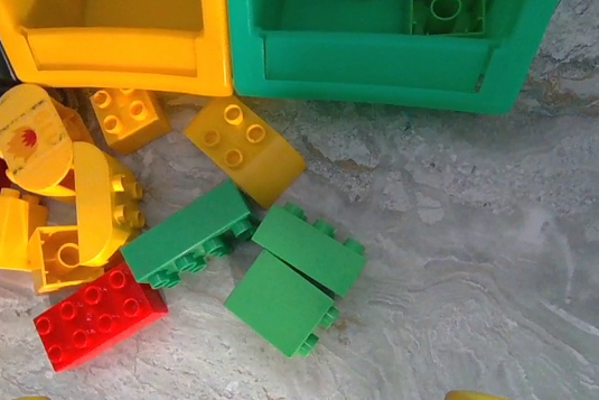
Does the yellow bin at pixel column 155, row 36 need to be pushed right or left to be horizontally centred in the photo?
right
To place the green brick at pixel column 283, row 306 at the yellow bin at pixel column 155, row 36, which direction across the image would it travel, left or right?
left
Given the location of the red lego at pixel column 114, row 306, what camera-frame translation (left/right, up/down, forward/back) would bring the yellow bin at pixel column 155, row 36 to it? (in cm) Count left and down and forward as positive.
[2.5, 12.8, 2.1]
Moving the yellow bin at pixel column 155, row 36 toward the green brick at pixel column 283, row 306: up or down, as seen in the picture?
down
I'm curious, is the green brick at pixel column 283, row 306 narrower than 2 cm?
no
